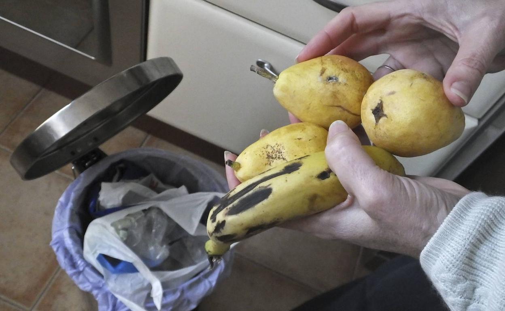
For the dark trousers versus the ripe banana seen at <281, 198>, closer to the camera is the ripe banana.
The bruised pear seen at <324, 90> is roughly 2.6 inches across.
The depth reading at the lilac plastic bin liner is 29.5 inches.
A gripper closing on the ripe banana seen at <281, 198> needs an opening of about 1.7 inches.
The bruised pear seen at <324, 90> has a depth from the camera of 20.7 inches.
